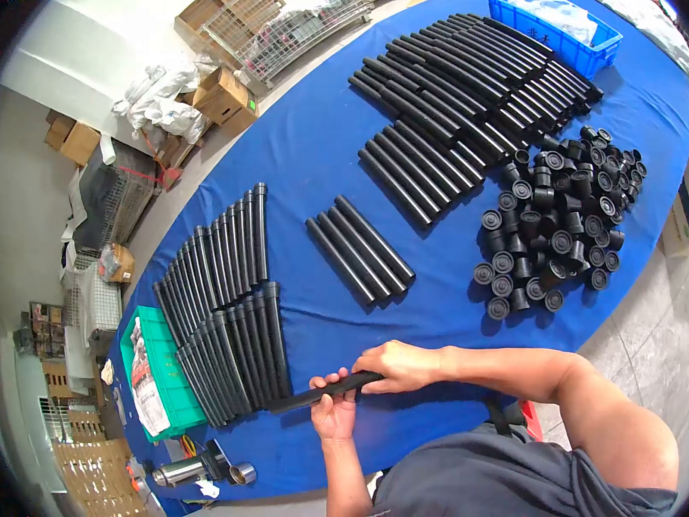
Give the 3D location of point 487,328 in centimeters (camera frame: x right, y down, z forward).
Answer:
(23.1, 11.3, 37.0)

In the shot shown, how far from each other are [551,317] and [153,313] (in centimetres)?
98.2

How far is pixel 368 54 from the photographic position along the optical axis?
1.952 ft

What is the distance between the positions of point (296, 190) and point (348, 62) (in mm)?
429

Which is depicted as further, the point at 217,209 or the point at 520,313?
the point at 217,209

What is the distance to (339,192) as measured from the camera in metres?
0.53

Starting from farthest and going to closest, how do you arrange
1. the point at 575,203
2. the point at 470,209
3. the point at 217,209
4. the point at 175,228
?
the point at 175,228 → the point at 217,209 → the point at 470,209 → the point at 575,203

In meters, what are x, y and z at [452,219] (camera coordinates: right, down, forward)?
(0.187, -0.069, 0.427)

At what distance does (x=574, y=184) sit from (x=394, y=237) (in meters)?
0.34

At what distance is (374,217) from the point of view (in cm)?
48.7

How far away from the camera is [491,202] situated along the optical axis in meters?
0.41

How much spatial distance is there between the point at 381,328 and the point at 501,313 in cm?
20.5

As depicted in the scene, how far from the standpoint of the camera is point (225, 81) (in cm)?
144.7

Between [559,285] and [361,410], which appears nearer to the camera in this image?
[559,285]

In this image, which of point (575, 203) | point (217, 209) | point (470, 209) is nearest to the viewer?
point (575, 203)

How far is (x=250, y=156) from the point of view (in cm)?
69.7

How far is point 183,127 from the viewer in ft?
5.54

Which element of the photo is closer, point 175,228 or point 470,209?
point 470,209

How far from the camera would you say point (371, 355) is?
0.37 metres

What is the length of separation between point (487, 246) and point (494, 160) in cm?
15.9

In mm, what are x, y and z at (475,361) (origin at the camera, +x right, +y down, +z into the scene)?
(189, 150, 329)

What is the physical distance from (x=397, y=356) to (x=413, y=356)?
0.97 inches

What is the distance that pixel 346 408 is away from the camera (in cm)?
42.0
